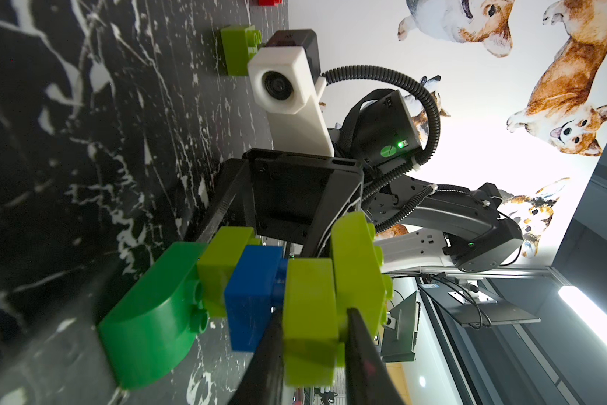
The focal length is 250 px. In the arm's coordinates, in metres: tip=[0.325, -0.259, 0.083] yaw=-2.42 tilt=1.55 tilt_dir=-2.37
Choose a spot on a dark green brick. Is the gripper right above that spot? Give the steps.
Dark green brick: at (148, 315)
Going straight down, the gripper lands at: (313, 319)
Offset right in the image ≈ -0.005 m
Offset up in the image ≈ 0.007 m
Image right, in the arm's axes = (cos(yaw), sin(yaw)) = (cos(-2.42), sin(-2.42)) = (-0.751, -0.661)
Image up, in the arm's axes = (-sin(yaw), cos(yaw)) = (0.661, -0.751)
Move = offset right × image right + offset up × image up = -0.005 × (-0.751, -0.661) + 0.007 × (0.661, -0.751) = (0.008, -0.002) m
New position = tip + move = (0.325, -0.259) + (0.008, -0.002) = (0.333, -0.261) m
Length of the move = √(0.008² + (-0.002)²) = 0.008 m
Lined up (within 0.02 m)? 0.008 < 0.02, so yes
